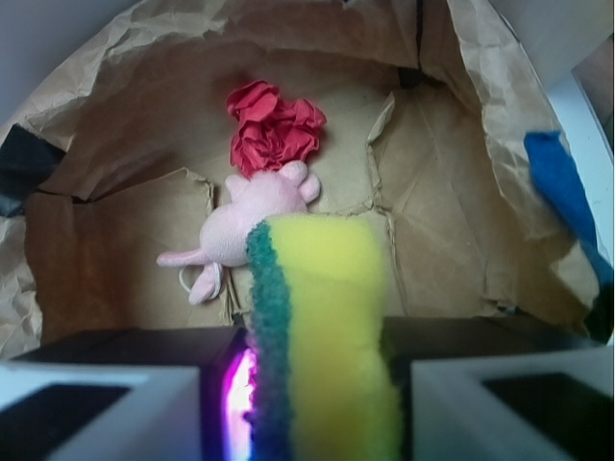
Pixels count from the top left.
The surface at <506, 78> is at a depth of 9.9 cm.
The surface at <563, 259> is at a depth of 8.7 cm.
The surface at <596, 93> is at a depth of 19.8 cm.
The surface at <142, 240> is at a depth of 21.6 cm.
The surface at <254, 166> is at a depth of 18.5 cm.
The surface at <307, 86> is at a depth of 20.6 cm.
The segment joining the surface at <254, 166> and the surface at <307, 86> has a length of 6.9 cm.
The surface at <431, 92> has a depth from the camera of 19.1 cm.
